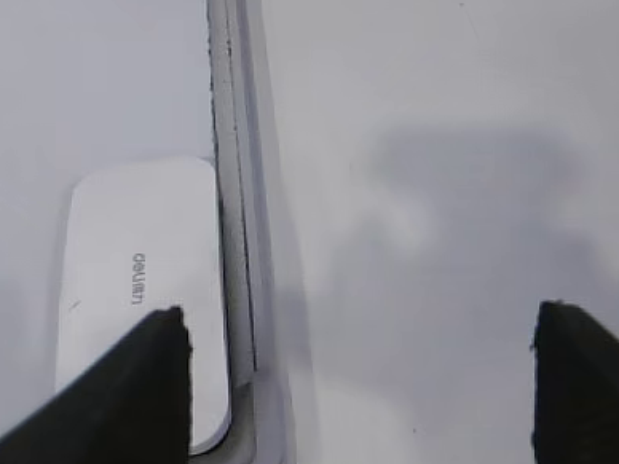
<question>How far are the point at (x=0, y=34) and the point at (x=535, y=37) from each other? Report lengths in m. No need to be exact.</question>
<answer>0.29 metres</answer>
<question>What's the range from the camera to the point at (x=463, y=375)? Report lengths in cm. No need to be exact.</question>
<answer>31 centimetres</answer>
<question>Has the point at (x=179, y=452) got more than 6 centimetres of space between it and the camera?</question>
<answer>yes</answer>
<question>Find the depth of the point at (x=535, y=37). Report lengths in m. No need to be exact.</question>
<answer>0.42 metres</answer>
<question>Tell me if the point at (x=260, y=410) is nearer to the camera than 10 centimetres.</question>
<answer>no</answer>
